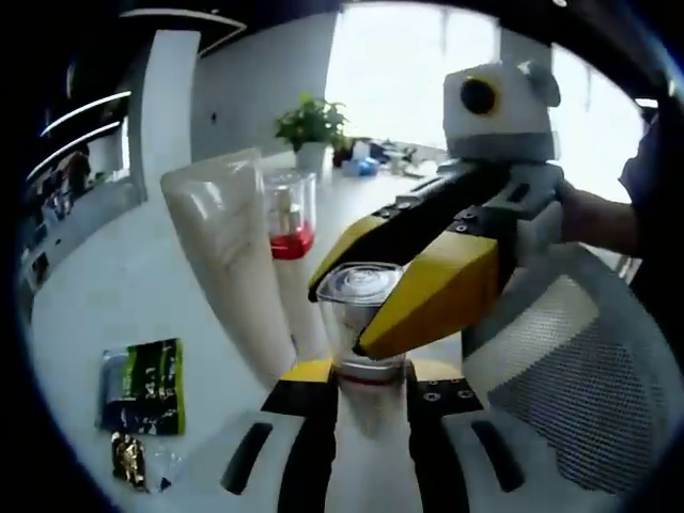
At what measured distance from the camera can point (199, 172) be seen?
0.201ft

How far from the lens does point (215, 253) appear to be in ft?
0.247

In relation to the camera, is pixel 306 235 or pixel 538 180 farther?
pixel 306 235

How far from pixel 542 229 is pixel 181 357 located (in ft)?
0.996

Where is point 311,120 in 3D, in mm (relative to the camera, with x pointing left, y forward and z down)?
(225, 817, -614)

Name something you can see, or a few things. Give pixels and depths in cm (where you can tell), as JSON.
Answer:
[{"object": "pump bottle", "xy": [290, 213], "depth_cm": 12.8}, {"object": "green-black sachet", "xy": [144, 385]}, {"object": "white mesh chair", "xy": [577, 358]}, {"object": "potted plant", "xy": [309, 123], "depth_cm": 82.2}, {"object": "white table", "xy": [96, 299]}, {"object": "small bottle", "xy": [358, 291], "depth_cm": 7.9}]

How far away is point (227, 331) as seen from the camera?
0.100m

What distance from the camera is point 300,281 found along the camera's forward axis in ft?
0.466

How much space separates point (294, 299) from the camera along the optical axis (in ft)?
0.481

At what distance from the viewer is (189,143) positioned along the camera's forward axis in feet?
5.882

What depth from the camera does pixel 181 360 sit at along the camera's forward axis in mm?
166

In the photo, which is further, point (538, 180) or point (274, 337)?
point (274, 337)

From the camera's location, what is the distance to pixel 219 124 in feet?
6.525

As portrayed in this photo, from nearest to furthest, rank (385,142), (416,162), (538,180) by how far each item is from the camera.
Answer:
1. (538,180)
2. (416,162)
3. (385,142)

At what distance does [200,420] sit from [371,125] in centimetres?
245.0

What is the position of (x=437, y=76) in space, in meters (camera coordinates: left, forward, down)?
(-0.735, 1.598, -1.861)

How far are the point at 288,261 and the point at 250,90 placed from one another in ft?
9.507

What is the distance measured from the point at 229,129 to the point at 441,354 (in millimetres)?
3052
